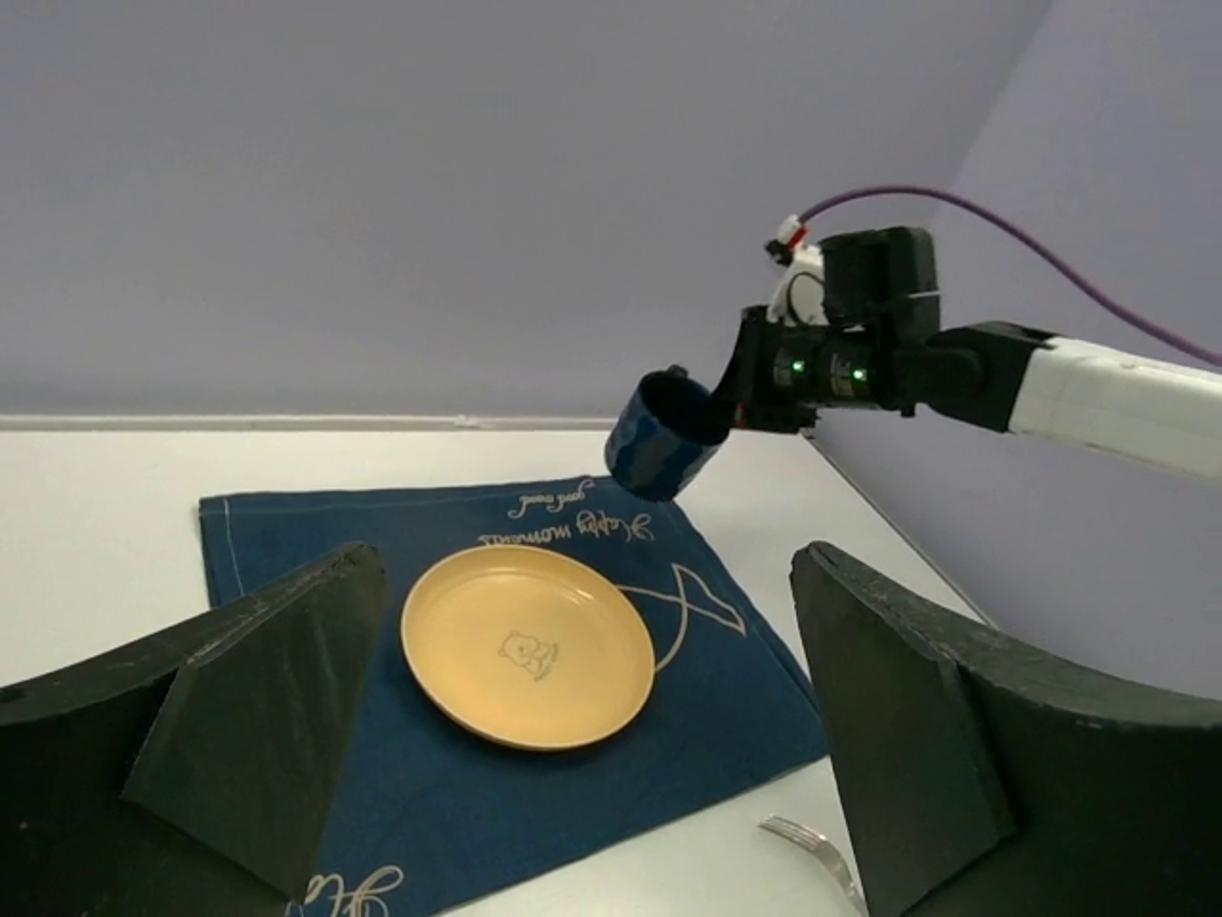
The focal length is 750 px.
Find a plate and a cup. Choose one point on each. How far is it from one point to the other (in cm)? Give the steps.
Plate: at (524, 644), depth: about 59.5 cm
Cup: at (669, 430), depth: about 62.3 cm
Gap in the image plane: about 20.8 cm
Depth gap = 62.3 - 59.5 = 2.8 cm
Straight-line distance = sqrt(gap in the image plane^2 + depth gap^2) = sqrt(20.8^2 + 2.8^2) = 21.0 cm
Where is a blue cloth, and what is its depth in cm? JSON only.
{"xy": [447, 816], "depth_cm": 46.8}
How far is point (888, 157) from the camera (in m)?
0.870
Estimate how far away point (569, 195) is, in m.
0.728
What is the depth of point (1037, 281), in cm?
84.7
